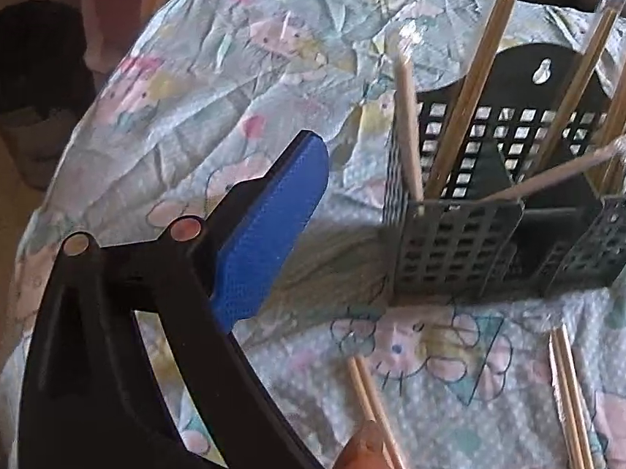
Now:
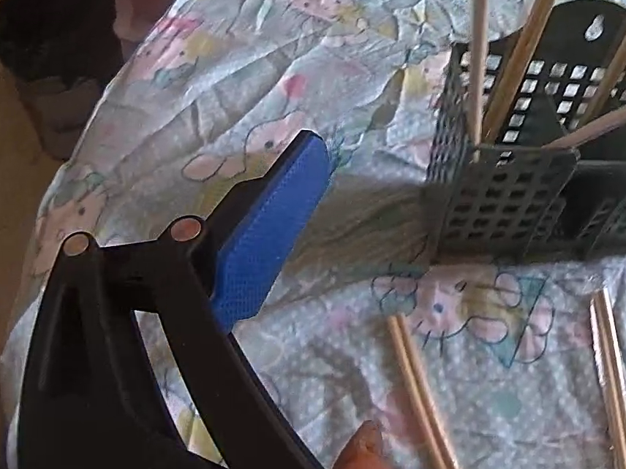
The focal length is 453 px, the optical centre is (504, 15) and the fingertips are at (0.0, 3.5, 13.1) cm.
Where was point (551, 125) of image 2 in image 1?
[499, 171]
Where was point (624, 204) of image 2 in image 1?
[579, 245]
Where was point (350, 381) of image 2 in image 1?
[314, 421]
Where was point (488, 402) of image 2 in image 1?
[447, 439]
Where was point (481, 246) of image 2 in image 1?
[436, 288]
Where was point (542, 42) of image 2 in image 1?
[488, 88]
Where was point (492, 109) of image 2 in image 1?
[440, 157]
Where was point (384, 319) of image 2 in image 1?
[344, 361]
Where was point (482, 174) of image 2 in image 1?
[428, 225]
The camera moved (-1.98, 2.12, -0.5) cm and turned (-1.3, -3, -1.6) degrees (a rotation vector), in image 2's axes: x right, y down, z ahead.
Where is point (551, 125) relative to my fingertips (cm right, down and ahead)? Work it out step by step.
Match in image 1: (499, 171)
Lens distortion: too large to triangulate
Depth by eye ≈ 25.5 cm
Right of the camera ≈ 2.7 cm
Down from the camera ≈ 6.4 cm
From the fingertips = (right, down, depth) - fingertips = (2.7, 6.4, 25.5) - (0.0, 3.5, 13.1) = (2.7, 2.9, 12.4) cm
Between the fingers? no
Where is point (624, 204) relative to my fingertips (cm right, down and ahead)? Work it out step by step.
Match in image 1: (579, 245)
Lens distortion: too large to triangulate
Depth by eye ≈ 26.4 cm
Right of the camera ≈ 7.7 cm
Down from the camera ≈ 12.2 cm
From the fingertips = (right, down, depth) - fingertips = (7.7, 12.2, 26.4) - (0.0, 3.5, 13.1) = (7.7, 8.7, 13.3) cm
Between the fingers? no
